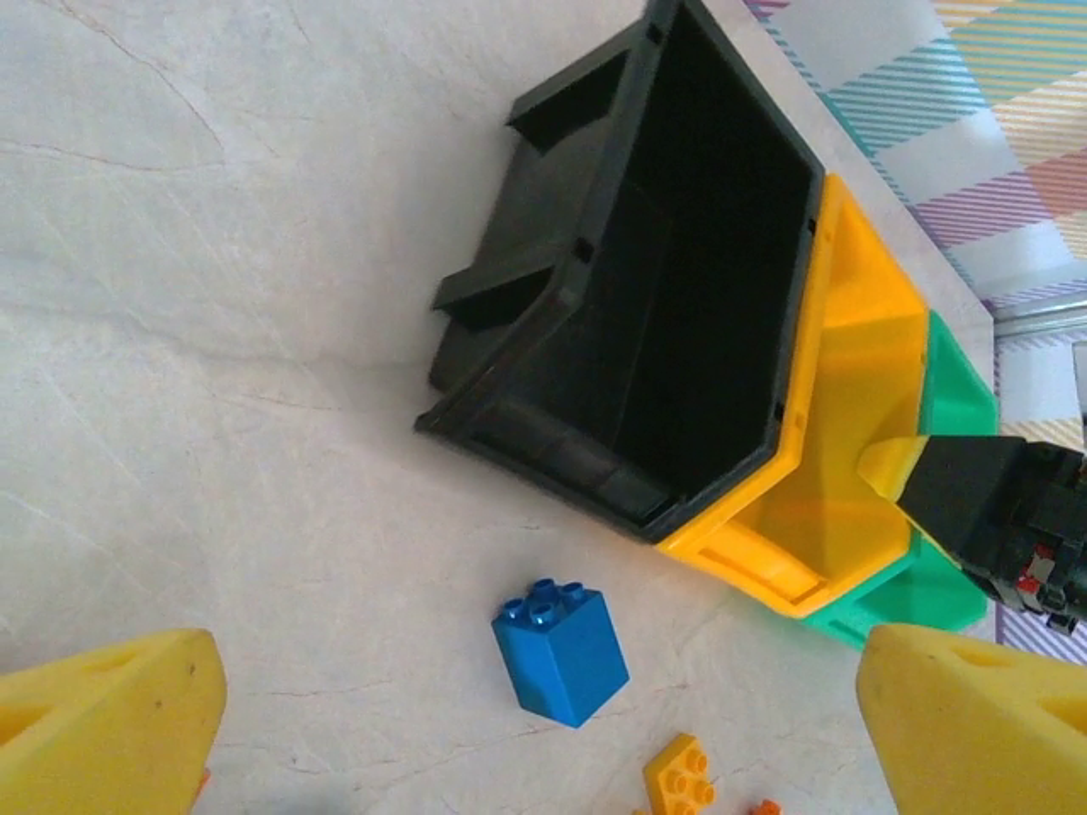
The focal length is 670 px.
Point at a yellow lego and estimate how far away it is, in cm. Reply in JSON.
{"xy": [676, 785], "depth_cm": 29.8}
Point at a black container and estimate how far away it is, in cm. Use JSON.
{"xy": [613, 360], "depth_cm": 30.7}
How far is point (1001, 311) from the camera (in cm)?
75.8
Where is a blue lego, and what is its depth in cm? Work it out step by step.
Pixel: (556, 635)
Endpoints: (537, 581), (585, 720)
Apparent size = √((585 − 537)² + (720 − 581)²) = 147 px
True size ≈ 5.3 cm
Distance from the camera = focal length × true size ÷ apparent size = 670 × 5.3 ÷ 147 = 24.2 cm
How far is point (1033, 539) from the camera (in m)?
0.27
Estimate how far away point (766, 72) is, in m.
0.45
